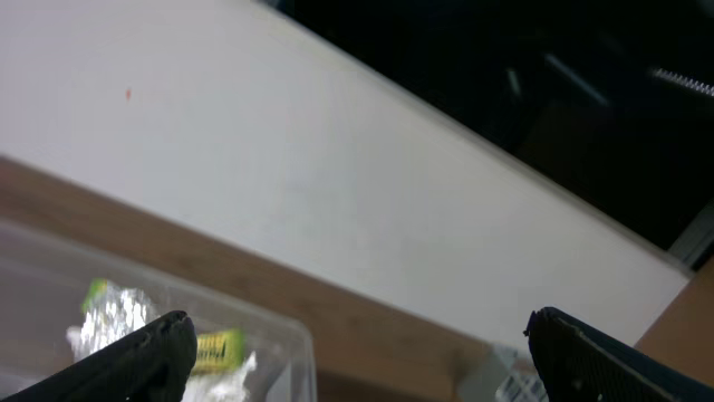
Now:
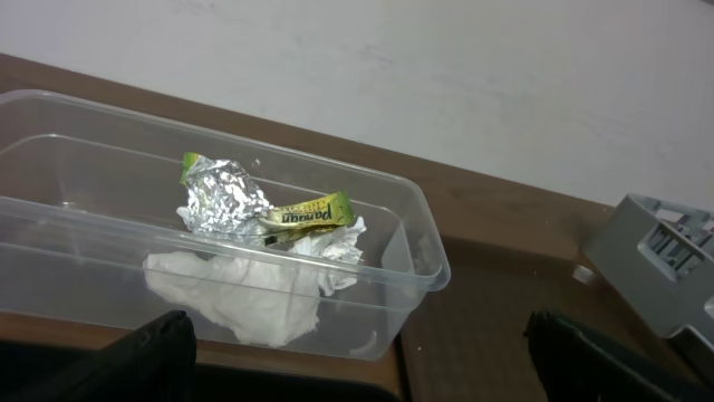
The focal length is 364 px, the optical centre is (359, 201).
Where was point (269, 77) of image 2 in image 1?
[198, 191]
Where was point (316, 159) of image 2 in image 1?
[221, 297]
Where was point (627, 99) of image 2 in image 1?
[499, 257]
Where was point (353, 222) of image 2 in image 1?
[243, 363]
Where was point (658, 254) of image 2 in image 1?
[512, 400]
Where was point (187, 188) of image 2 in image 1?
[87, 311]
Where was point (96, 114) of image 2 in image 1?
[12, 232]
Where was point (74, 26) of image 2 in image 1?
[9, 112]
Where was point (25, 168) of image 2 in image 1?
out of view
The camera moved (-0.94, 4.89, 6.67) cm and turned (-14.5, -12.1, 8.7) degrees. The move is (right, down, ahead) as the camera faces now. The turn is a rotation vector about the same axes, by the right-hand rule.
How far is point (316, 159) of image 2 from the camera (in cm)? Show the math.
Match in image 1: (221, 297)
Lens distortion: small
Corrected for the turn = (221, 297) rotated by (14.5, 12.1, -8.7) degrees = (315, 213)
Disparity in y = 213 - 159 = 54 px
Pixels from centre = 213 - 201 = 12 px
Depth = (focal length * move down - pixels from centre * move ahead) / disparity = (364 * 4.89 - 12 * 6.67) / 54 = (1779.96 - 80.04) / 54 = 1699.92 / 54 = 31.5 cm
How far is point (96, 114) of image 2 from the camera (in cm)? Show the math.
Match in image 1: (12, 232)
Lens distortion: small
Corrected for the turn = (12, 232) rotated by (14.5, 12.1, -8.7) degrees = (137, 181)
Disparity in y = 181 - 114 = 67 px
Pixels from centre = 181 - 201 = -20 px
Depth = (focal length * move down - pixels from centre * move ahead) / disparity = (364 * 4.89 - (-20) * 6.67) / 67 = (1779.96 - (-133.4)) / 67 = 1913.36 / 67 = 28.6 cm
